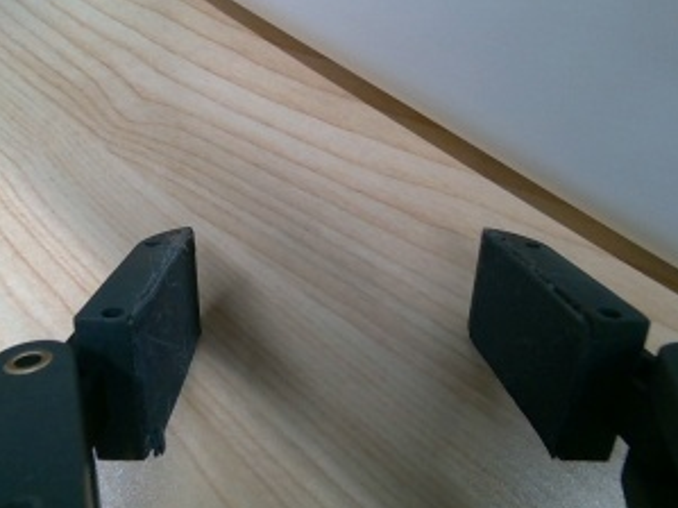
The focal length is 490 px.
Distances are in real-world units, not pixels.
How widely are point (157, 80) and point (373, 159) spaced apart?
6.7 cm

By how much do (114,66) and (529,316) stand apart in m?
0.131

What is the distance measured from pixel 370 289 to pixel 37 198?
0.279 ft

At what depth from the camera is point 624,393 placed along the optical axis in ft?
0.218

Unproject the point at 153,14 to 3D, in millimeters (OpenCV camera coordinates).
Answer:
(-59, -77, 151)

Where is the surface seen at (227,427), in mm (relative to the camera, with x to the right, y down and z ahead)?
(-22, 34, 95)

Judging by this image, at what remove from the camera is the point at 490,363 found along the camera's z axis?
0.096m

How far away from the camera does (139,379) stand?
0.200 feet

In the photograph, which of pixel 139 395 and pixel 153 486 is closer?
pixel 139 395

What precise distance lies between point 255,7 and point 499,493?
0.133m

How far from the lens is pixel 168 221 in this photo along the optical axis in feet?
0.380

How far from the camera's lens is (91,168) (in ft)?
0.398

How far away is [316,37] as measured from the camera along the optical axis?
129 mm

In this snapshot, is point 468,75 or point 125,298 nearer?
point 125,298

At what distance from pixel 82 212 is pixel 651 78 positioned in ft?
0.393

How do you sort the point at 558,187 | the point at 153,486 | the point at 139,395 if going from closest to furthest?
the point at 139,395 → the point at 153,486 → the point at 558,187

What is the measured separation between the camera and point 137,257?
7.7 cm

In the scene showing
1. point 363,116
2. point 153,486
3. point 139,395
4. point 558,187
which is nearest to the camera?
point 139,395

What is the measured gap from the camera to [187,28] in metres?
0.149

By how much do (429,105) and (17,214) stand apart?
104mm

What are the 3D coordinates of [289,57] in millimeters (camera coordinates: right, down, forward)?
(-15, -59, 146)

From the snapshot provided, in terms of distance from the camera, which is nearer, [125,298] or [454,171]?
[125,298]

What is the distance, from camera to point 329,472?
0.093 meters
